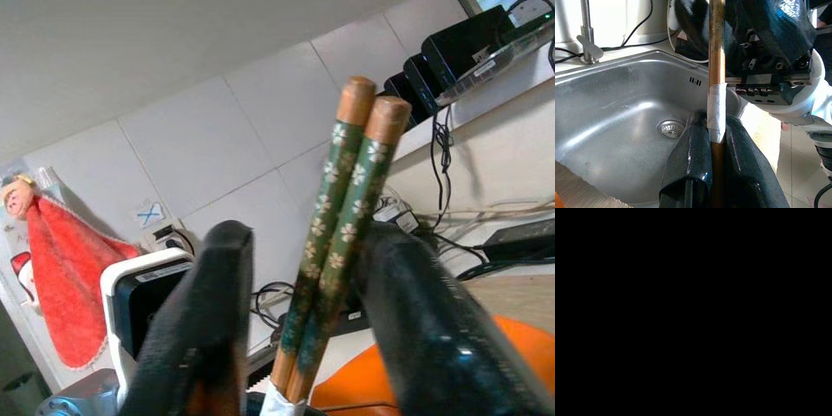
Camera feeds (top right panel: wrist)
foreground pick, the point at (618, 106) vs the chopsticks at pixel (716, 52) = the chopsticks at pixel (716, 52)
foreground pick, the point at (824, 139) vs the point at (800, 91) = the point at (800, 91)
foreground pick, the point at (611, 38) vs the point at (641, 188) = the point at (641, 188)
